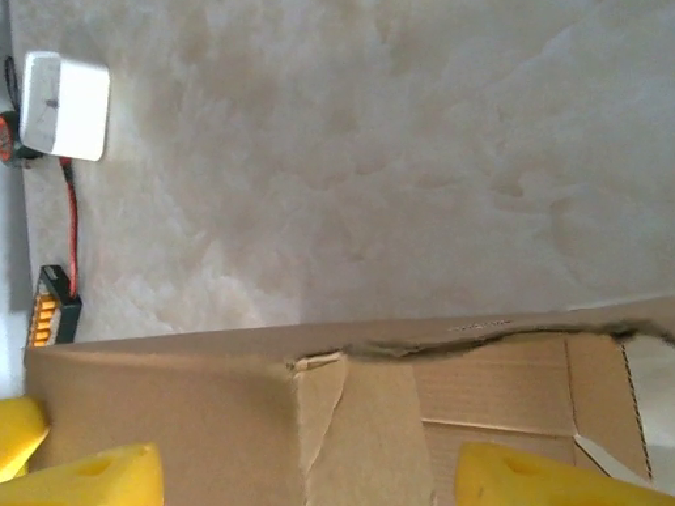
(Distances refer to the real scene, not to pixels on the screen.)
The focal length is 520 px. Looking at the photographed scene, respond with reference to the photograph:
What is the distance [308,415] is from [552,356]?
14.7 cm

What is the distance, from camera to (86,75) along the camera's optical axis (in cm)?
41.4

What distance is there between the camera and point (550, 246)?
0.688ft

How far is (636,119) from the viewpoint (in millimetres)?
189

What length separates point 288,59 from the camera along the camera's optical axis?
0.296 m

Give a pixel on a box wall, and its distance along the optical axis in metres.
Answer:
(189,412), 0.115 metres

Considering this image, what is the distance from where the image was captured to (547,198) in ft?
0.688

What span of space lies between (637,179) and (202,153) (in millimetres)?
263

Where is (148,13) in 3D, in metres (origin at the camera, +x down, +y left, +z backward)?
(-0.182, 0.144, -0.388)

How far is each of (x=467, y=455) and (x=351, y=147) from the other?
204 millimetres

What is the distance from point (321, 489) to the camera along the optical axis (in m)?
0.096

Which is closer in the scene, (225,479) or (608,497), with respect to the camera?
(608,497)

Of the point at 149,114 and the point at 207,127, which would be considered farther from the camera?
the point at 149,114

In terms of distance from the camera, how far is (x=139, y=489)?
78 mm

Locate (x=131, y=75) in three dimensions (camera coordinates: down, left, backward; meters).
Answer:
(-0.143, 0.166, -0.409)

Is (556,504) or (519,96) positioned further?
(519,96)

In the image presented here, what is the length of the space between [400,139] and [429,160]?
1.9 cm

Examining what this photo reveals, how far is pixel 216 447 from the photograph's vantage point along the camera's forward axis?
110 millimetres
